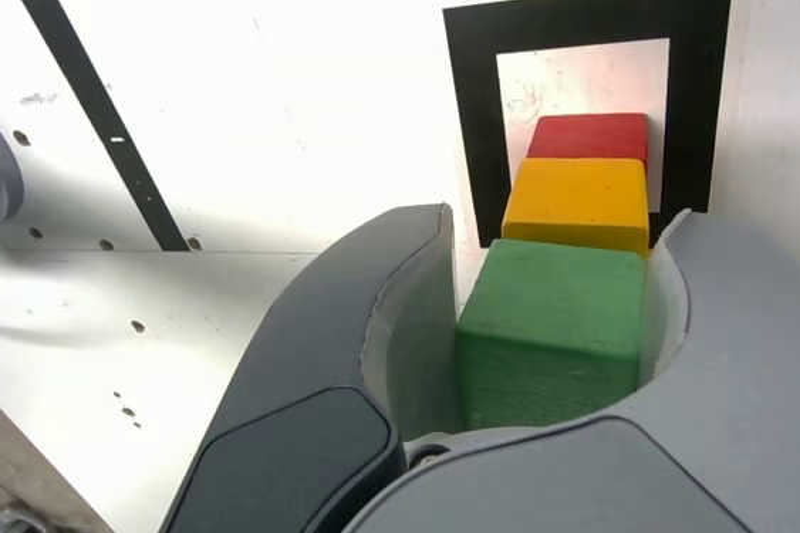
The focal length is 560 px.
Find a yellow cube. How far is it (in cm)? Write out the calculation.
Position in the image: (576, 203)
Edge pixels: (512, 191), (647, 208)
Size in the image = √((647 - 512)² + (208 - 191)²) = 136 px
True size ≈ 4.0 cm
Distance from the camera = focal length · true size / size in the image = 560 · 4.0 / 136 = 16.5 cm
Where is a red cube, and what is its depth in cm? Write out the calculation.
Position in the image: (590, 135)
Edge pixels: (534, 130), (648, 142)
Size in the image = √((648 - 534)² + (142 - 130)²) = 115 px
True size ≈ 4.1 cm
Distance from the camera = focal length · true size / size in the image = 560 · 4.1 / 115 = 20.0 cm
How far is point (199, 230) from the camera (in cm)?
30.1
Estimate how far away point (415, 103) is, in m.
0.227
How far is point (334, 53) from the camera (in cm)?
22.3
